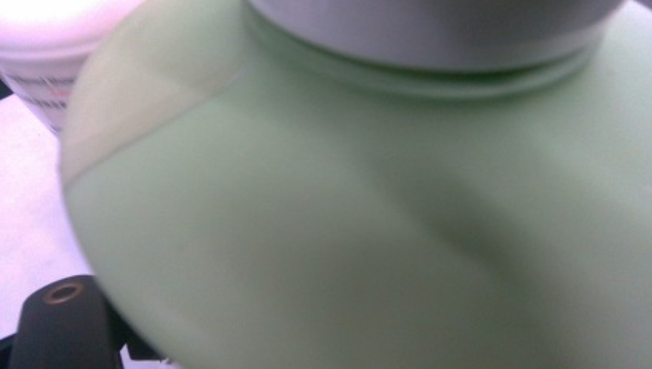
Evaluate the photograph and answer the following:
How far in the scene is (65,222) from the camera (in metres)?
0.240

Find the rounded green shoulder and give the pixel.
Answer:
(369,231)

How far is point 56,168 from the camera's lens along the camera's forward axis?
26.2 cm

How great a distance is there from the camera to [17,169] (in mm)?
267

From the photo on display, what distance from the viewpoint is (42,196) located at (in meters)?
0.253
